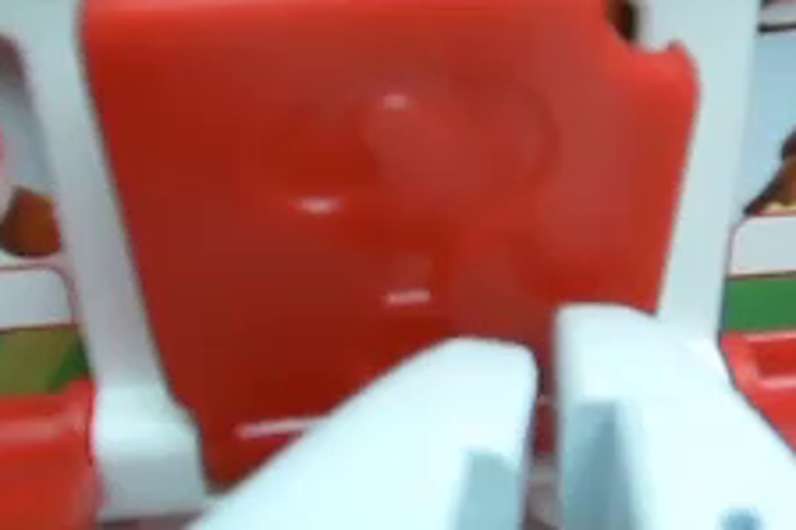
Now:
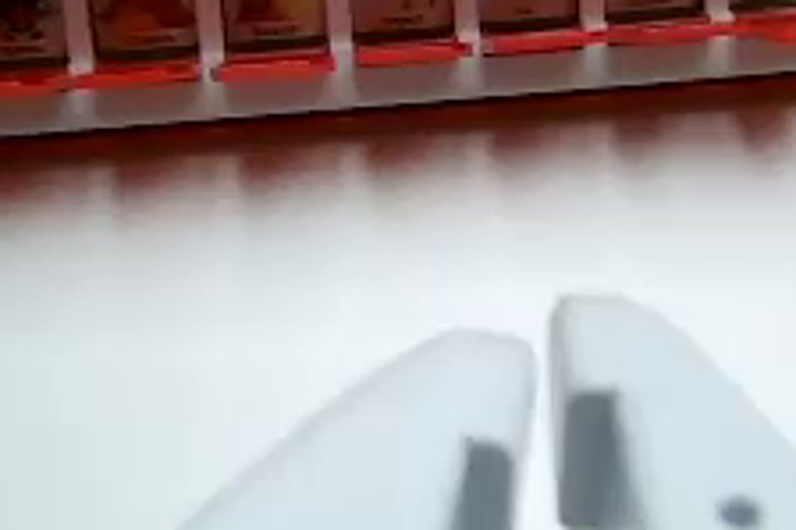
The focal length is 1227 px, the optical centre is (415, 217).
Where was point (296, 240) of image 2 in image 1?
out of view
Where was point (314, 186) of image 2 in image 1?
out of view
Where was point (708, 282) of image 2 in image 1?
out of view
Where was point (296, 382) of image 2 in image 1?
out of view
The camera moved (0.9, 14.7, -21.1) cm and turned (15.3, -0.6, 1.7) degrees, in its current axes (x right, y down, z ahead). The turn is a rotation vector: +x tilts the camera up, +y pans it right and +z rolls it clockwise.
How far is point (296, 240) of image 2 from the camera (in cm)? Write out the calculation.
Same point in image 1: out of view, so can't triangulate
Depth by eye ≈ 29.5 cm
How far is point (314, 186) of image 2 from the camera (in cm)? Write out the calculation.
Same point in image 1: out of view, so can't triangulate
Depth by eye ≈ 30.3 cm
